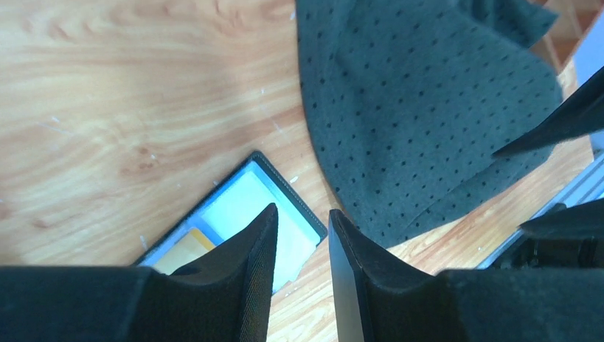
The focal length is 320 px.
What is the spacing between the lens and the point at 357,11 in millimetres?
305

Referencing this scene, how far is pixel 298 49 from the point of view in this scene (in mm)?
294

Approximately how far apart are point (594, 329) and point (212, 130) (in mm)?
254

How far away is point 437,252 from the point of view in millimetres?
380

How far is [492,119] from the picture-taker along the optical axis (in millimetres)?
352

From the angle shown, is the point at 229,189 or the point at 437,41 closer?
the point at 229,189

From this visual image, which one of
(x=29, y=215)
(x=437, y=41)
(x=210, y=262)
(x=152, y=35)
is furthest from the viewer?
(x=437, y=41)

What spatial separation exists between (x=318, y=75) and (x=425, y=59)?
99 millimetres

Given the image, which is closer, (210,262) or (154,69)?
(210,262)

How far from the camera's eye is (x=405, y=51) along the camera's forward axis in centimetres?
29.2

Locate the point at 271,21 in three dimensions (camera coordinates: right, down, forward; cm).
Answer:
(-2.7, -13.3, 28.4)

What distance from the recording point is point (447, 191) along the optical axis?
355 millimetres

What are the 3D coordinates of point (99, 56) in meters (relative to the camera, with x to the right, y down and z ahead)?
(-0.142, -0.081, 0.223)

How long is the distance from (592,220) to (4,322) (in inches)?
7.68

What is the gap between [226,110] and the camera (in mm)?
264

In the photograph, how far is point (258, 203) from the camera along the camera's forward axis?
0.253 meters

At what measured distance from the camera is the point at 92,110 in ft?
0.723

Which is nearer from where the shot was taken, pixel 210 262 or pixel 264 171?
pixel 210 262

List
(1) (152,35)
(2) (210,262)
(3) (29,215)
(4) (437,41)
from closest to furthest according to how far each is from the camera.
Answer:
(2) (210,262) → (3) (29,215) → (1) (152,35) → (4) (437,41)

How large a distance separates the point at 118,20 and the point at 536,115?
431 mm

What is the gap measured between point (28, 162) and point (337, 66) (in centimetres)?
25.3

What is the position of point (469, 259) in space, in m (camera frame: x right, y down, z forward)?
(0.218, 0.115, 0.409)

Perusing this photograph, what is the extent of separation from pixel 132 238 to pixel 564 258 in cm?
52.1
